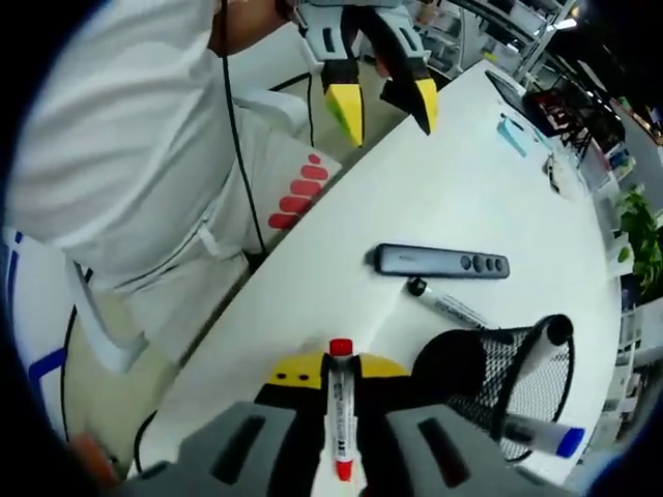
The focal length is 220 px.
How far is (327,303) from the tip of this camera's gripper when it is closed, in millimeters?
37

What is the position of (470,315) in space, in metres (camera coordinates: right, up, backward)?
(0.107, -0.055, -0.152)

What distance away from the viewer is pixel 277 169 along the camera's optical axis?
32.2cm

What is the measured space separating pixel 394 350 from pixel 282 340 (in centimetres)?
8.3

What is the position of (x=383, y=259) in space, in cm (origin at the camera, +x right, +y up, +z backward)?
(3.1, -0.8, -15.8)

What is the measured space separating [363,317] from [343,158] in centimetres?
109.7

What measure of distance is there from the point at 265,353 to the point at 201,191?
0.638 feet

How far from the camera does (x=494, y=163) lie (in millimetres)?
252

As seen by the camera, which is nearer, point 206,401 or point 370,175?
point 206,401

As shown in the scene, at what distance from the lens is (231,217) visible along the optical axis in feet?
0.904

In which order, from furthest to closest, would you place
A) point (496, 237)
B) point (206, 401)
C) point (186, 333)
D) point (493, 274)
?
1. point (186, 333)
2. point (496, 237)
3. point (493, 274)
4. point (206, 401)

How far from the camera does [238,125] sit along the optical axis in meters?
0.267

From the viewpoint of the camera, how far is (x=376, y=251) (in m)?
0.165

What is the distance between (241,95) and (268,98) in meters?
0.065

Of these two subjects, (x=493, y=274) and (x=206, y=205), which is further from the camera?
(x=206, y=205)

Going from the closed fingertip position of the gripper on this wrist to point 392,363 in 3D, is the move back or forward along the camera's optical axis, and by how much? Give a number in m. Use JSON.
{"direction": "back", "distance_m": 0.038}

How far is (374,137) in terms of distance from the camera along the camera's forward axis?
47.53 inches

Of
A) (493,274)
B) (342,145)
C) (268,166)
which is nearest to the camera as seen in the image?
(493,274)

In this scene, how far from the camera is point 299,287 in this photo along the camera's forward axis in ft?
0.506

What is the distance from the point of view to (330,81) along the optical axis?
11.3 cm

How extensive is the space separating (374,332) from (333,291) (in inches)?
1.72

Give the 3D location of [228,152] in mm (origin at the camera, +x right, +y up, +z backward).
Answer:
(-145, 124, -235)

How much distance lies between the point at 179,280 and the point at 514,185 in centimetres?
50.7

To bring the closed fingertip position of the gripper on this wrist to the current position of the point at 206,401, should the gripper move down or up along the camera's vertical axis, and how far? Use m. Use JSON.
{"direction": "down", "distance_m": 0.061}

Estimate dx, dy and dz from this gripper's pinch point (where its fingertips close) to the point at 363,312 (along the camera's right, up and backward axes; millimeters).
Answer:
(5, 9, -27)

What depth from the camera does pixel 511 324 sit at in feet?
0.557
